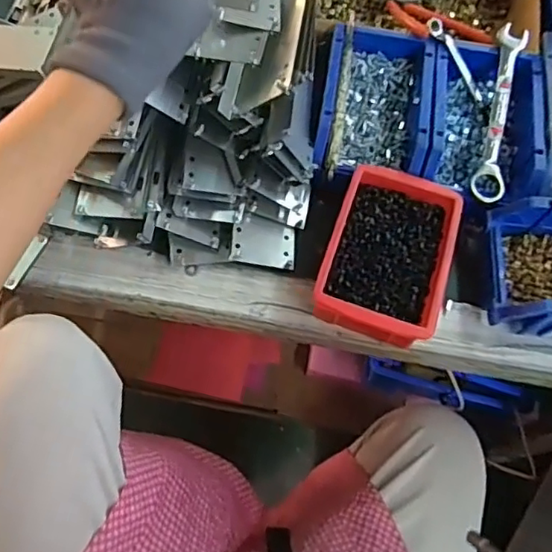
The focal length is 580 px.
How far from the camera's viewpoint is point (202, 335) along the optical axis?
87.4cm

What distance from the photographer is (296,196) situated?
0.543 m

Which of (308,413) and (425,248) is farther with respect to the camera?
(308,413)

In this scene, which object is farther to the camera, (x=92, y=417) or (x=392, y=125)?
(x=392, y=125)

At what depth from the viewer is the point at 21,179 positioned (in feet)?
1.008

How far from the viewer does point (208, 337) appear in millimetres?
874

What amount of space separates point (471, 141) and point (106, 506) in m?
0.466

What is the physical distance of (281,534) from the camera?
0.646 meters

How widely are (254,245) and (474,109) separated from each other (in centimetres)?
26.4

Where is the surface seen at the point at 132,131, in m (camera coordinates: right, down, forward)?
(-0.126, -0.127, 0.476)

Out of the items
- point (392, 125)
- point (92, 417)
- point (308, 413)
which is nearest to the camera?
point (92, 417)

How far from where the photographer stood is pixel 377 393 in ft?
2.893

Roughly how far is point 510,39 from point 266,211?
0.984 ft

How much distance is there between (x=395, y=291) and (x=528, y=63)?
27.7cm

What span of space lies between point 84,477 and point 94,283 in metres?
0.160

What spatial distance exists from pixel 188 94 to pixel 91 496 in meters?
0.345

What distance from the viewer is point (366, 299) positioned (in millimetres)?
499

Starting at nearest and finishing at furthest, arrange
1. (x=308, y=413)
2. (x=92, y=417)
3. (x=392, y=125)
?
(x=92, y=417)
(x=392, y=125)
(x=308, y=413)

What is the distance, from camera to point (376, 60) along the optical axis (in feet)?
1.947

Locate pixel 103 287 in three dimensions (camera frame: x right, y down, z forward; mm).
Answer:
(-157, 7, 507)

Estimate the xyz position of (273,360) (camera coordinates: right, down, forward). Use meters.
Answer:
(-0.010, 0.117, 0.876)

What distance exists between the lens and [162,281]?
20.35 inches
